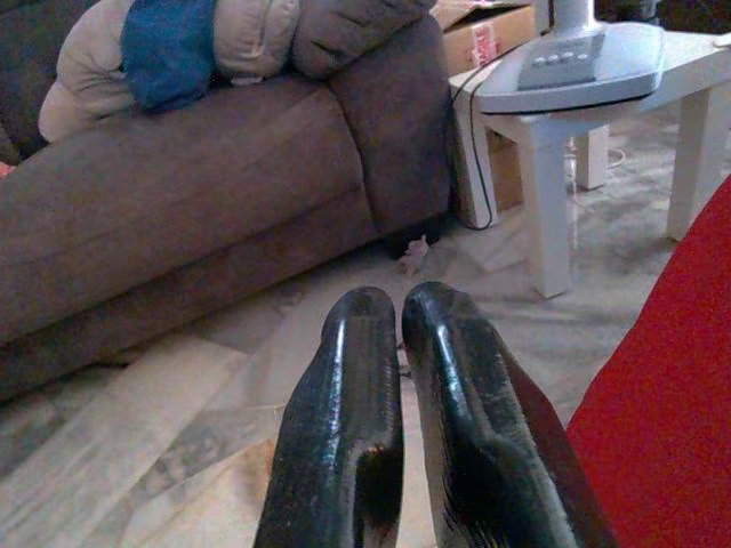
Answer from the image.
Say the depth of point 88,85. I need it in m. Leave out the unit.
1.016

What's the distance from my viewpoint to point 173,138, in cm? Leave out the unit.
81.1

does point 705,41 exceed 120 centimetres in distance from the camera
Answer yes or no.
No.

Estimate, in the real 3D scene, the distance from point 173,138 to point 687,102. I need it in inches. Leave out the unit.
33.7

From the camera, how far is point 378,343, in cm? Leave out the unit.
7.5

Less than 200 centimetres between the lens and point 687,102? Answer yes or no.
Yes.

